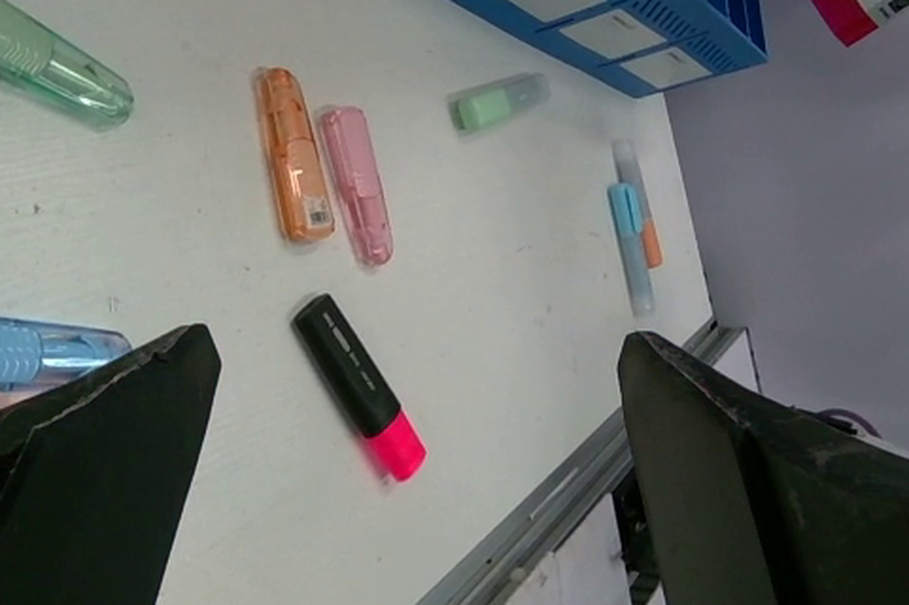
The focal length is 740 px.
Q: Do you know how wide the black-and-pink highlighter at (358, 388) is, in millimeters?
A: 24 millimeters
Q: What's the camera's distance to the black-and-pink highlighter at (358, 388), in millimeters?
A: 368 millimeters
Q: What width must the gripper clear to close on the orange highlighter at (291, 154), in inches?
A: 1.0 inches
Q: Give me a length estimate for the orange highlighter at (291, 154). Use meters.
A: 0.085 meters
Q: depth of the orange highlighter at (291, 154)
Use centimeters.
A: 35.6 centimeters
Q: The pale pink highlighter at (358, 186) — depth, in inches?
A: 15.3 inches
